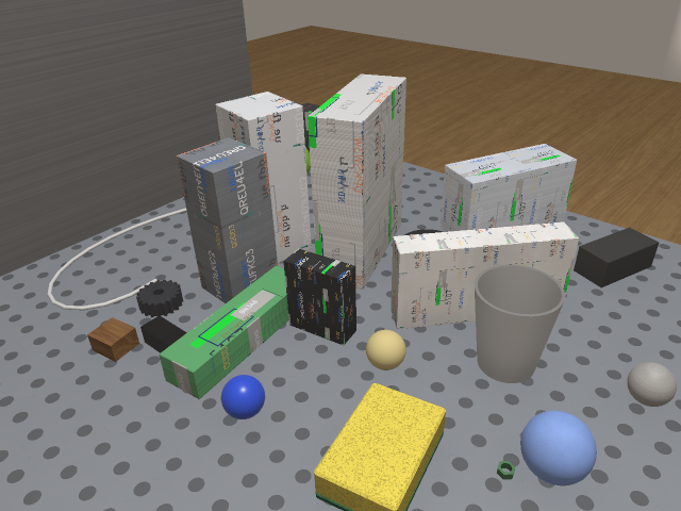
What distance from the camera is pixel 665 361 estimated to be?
1.875 feet

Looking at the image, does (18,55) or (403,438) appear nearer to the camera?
(403,438)

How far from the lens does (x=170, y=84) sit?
1.057 metres

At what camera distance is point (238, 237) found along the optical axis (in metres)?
0.622

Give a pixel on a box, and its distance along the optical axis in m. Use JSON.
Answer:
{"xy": [457, 261], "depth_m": 0.583}

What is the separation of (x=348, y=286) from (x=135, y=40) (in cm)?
67.2

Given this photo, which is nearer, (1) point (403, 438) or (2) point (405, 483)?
(2) point (405, 483)

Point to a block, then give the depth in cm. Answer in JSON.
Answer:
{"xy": [113, 339], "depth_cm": 58.8}

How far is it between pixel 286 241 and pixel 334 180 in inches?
5.65

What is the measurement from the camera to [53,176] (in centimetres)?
94.9

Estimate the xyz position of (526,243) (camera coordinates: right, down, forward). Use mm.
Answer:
(190, -13, 581)

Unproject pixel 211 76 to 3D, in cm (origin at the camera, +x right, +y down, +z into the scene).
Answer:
(-25.4, -35.2, 111.8)

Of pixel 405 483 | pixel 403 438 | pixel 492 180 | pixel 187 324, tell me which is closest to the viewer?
pixel 405 483

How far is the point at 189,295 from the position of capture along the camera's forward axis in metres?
0.686

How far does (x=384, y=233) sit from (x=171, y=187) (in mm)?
573

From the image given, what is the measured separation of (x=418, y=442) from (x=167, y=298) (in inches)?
13.40

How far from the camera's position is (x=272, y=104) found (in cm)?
66.5

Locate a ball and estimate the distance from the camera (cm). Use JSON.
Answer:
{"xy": [243, 397], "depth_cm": 50.0}

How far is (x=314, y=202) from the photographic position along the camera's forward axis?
646 mm

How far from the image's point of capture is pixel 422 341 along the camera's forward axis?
606 millimetres
